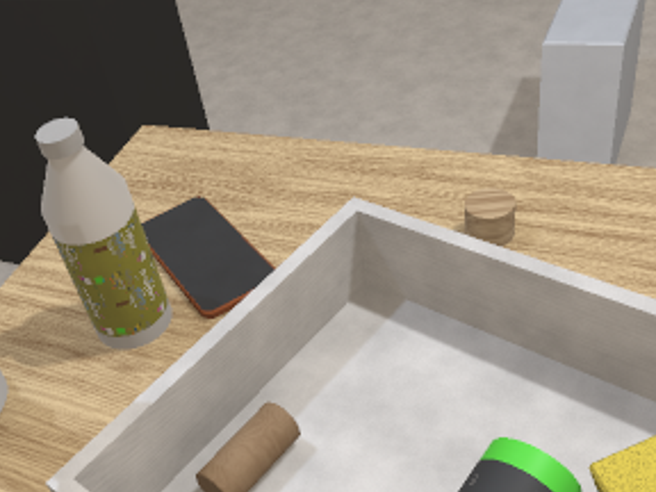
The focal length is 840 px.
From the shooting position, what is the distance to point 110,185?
0.569 meters

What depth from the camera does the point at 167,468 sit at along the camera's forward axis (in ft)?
1.736

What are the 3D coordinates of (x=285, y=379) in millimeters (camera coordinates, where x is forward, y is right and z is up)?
(594, -30, -96)

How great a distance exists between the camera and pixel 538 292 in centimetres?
55.0

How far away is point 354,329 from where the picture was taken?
0.623m

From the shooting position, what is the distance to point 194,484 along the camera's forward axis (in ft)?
1.750

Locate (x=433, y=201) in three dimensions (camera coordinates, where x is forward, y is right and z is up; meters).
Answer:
(0.730, 0.087, 0.036)

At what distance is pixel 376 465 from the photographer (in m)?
0.530

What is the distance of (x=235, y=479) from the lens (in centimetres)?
50.2

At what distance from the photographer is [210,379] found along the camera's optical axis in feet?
1.759

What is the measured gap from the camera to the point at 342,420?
56.0 cm

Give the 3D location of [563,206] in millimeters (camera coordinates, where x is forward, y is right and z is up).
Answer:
(703, 185, 30)
